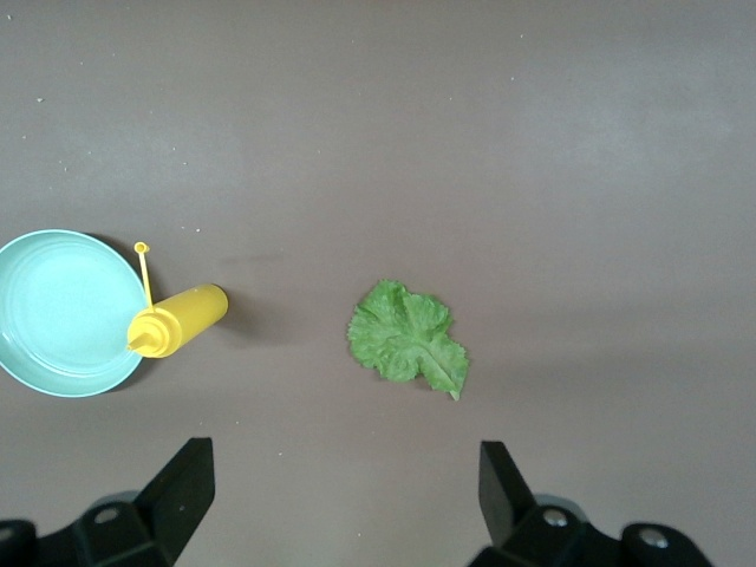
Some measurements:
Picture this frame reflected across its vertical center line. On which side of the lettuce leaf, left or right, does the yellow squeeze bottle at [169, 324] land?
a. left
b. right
b.
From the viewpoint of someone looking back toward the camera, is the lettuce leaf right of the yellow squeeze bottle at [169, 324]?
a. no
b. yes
a.
